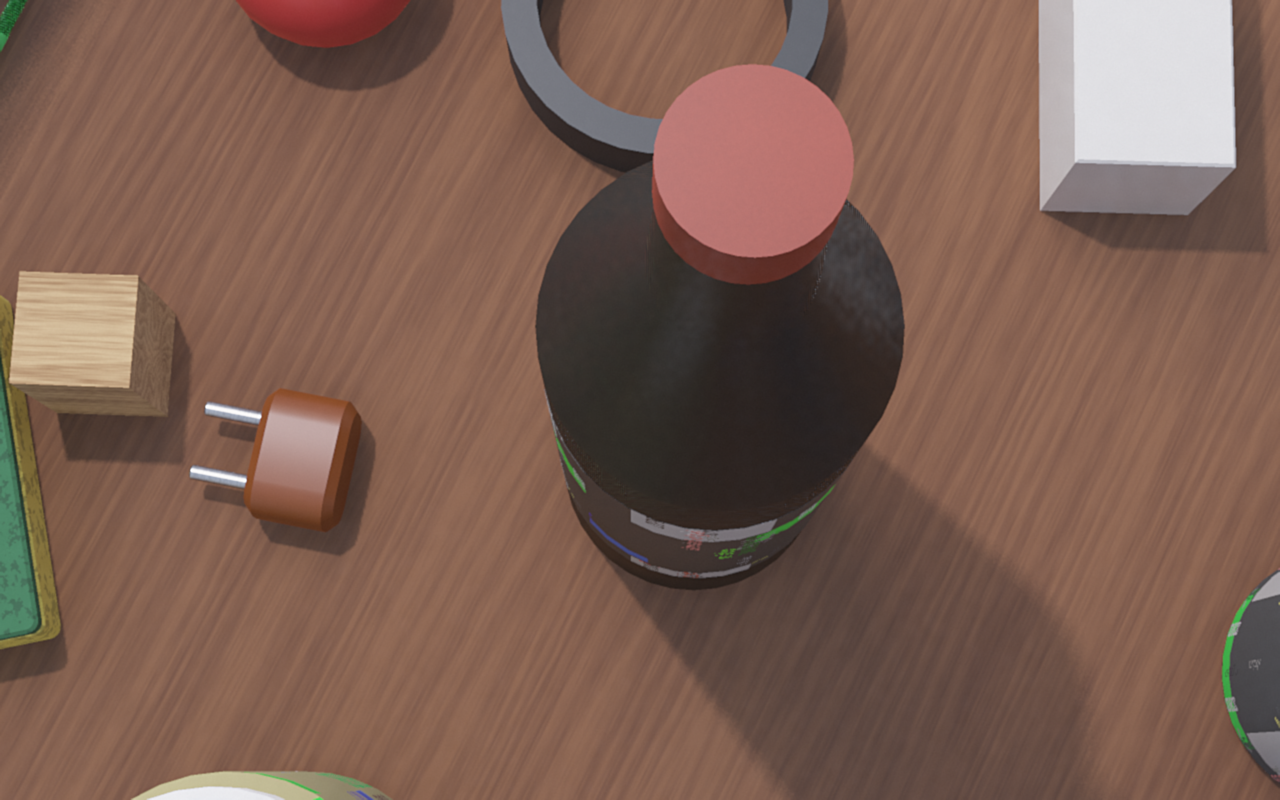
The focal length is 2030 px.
1. distance camera the bottle at pixel (718, 334)
I need it in millimetres.
about 352 mm
2. Estimate how far from the lens the block at pixel (92, 344) is. I need it in millimetres.
about 557 mm
3. How far from pixel (150, 253) is the block at pixel (92, 344) in millimetres?
about 60 mm
4. In this picture, how far from the camera is the plug at pixel (293, 458) in millimetres?
about 573 mm
5. What depth would a depth sensor at the camera report for pixel (646, 579) in millimetres?
about 587 mm
6. Is pixel (150, 253) at a shallower depth than pixel (743, 108)?
no
7. Looking at this photo, would you say pixel (22, 357) is nearer to the camera than pixel (877, 392)?
no
